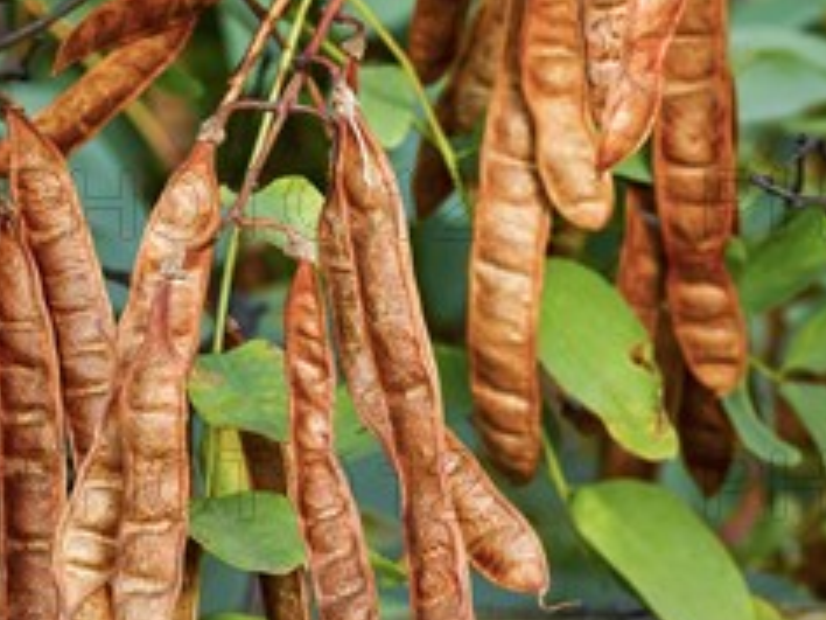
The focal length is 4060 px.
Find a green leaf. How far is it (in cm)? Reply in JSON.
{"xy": [603, 359], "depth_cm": 57.6}
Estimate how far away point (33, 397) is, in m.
0.48
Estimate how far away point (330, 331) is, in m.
0.50
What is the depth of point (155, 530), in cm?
47.3
